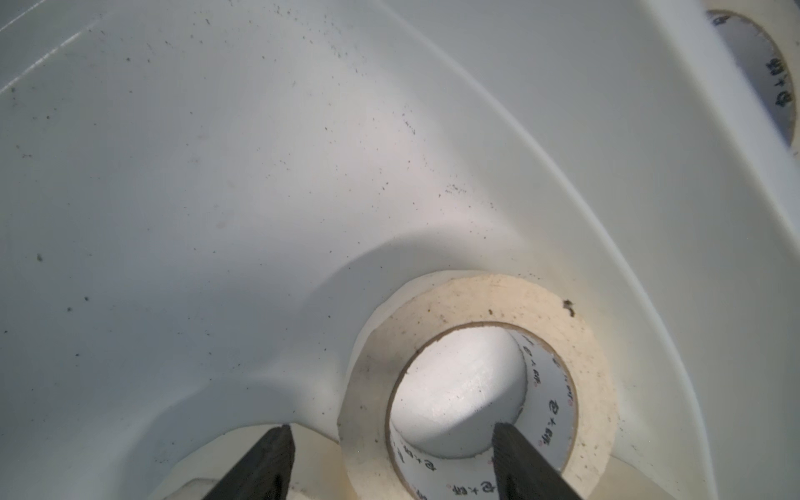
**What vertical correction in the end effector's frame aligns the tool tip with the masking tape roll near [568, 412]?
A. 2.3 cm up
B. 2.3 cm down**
B

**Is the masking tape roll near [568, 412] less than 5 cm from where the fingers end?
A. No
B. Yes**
A

